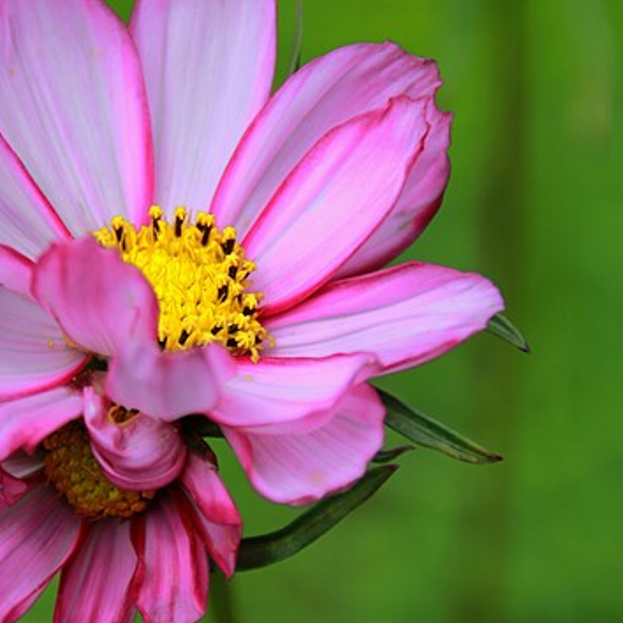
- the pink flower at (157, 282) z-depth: 10.1 inches.
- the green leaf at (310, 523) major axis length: 0.7 inches.
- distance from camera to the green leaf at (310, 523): 9.0 inches.
